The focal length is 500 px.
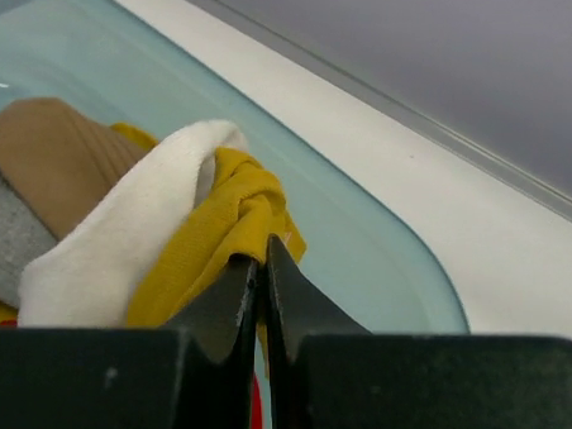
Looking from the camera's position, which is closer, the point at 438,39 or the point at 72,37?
the point at 72,37

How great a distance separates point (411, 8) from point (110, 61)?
313 mm

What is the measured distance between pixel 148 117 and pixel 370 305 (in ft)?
0.54

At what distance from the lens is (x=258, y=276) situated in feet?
0.37

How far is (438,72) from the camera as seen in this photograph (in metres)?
0.50

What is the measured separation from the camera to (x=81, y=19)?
0.28m

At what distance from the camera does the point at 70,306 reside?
12.8 centimetres

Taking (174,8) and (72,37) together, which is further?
(174,8)

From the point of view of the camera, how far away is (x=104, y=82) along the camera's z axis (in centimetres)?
29.2

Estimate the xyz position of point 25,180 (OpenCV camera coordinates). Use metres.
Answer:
(-0.121, -0.016, 0.226)

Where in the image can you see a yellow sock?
[225,211]

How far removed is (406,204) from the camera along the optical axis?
1.255 feet

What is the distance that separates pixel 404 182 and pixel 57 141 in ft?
0.85

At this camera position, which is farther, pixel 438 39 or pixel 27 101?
pixel 438 39

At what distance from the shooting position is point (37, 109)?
24.5 centimetres

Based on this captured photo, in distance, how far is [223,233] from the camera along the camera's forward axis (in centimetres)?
13.1

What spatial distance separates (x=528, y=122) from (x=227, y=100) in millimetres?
360

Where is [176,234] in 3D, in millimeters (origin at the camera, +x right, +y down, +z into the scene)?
(-30, 5, 135)
